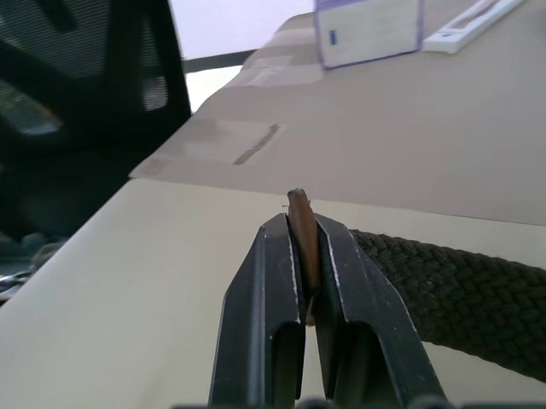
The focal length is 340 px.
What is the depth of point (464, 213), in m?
0.167
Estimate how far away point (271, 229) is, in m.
0.079
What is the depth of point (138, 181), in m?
0.289
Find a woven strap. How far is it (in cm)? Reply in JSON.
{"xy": [476, 304], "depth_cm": 9.7}
